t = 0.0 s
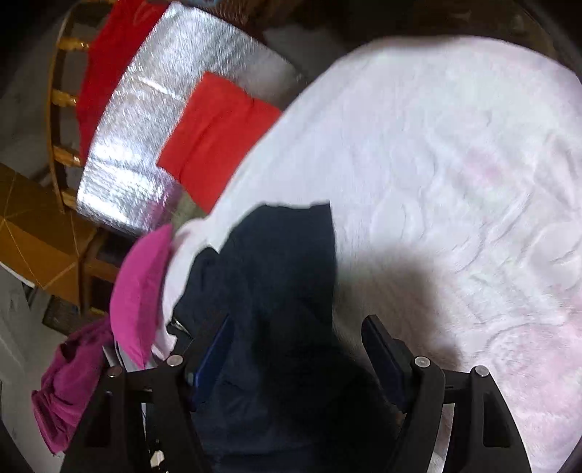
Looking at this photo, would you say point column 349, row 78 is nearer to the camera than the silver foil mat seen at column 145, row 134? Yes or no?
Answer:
Yes
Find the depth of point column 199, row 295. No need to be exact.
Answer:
12 inches from the camera.
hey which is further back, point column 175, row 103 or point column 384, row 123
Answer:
I'd go with point column 175, row 103.
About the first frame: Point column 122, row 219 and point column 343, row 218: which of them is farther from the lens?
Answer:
Looks like point column 122, row 219.
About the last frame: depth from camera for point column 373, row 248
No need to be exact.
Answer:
About 6 inches.
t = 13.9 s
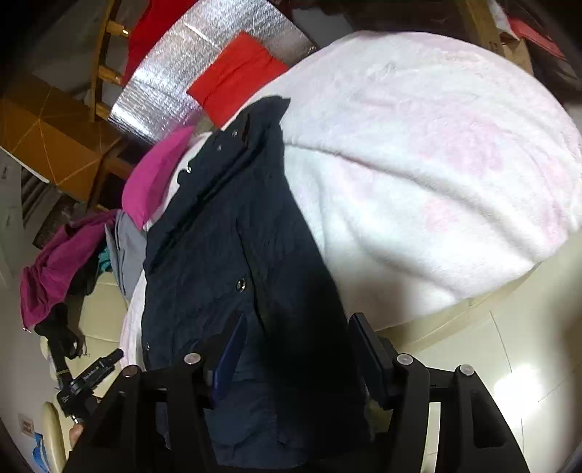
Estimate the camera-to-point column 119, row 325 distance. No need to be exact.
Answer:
Point column 119, row 325 sits about 26 inches away.
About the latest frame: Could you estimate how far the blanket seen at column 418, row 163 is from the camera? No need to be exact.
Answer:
The blanket seen at column 418, row 163 sits about 6 inches away.
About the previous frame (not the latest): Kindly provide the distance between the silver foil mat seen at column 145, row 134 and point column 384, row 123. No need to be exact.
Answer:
About 33 inches apart.
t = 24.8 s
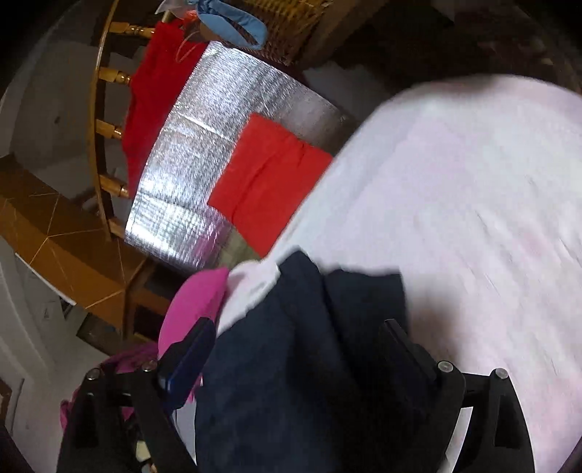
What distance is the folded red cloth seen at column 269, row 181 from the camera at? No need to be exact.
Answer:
The camera is 27 inches from the folded red cloth seen at column 269, row 181.
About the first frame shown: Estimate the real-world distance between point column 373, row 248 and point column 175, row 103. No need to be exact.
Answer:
approx 32 inches
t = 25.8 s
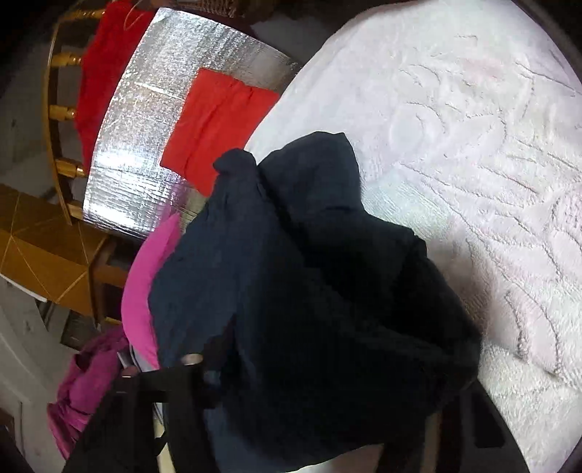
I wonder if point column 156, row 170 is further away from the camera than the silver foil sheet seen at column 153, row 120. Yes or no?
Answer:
Yes
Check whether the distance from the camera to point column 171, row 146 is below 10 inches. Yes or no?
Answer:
No
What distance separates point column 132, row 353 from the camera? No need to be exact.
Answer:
I'd say 24 inches.
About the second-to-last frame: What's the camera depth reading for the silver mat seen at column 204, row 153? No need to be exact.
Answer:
Looks like 29 inches.
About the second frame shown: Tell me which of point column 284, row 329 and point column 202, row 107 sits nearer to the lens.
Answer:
That's point column 284, row 329.
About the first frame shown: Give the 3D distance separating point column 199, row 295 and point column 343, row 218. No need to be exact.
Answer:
Roughly 9 inches in a straight line.
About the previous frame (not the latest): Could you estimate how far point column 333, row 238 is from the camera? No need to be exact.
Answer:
Its depth is about 15 inches.
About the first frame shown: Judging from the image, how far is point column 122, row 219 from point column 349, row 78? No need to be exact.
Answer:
Estimated: 40 inches.
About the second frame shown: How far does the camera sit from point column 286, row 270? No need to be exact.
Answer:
That's 7 inches.
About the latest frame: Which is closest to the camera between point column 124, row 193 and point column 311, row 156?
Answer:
Point column 311, row 156 is closer to the camera.
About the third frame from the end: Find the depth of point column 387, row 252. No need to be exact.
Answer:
Looks like 6 inches.
